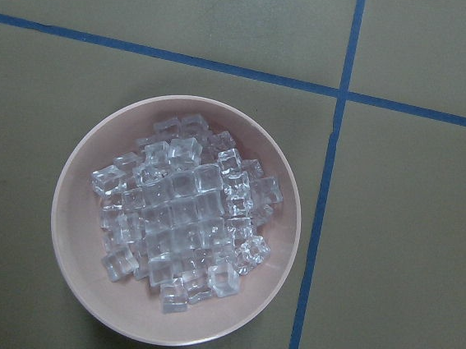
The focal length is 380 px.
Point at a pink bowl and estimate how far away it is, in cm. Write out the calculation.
Location: (126, 305)
Edge pixels: (53, 244), (297, 196)
Span in the image = √((297 - 53)² + (244 - 196)²) = 249 px
Actual span ≈ 20.0 cm
Distance from the camera = focal length · actual span / span in the image = 380 · 20.0 / 249 = 30.5 cm
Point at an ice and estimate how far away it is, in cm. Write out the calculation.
Location: (224, 279)
Edge pixels: (220, 264), (227, 295)
Span in the image = √((227 - 220)² + (295 - 264)²) = 32 px
Actual span ≈ 2.9 cm
Distance from the camera = focal length · actual span / span in the image = 380 · 2.9 / 32 = 34.4 cm
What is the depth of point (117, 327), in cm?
29.9
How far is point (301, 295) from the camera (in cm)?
40.2
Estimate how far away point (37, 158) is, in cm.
40.2
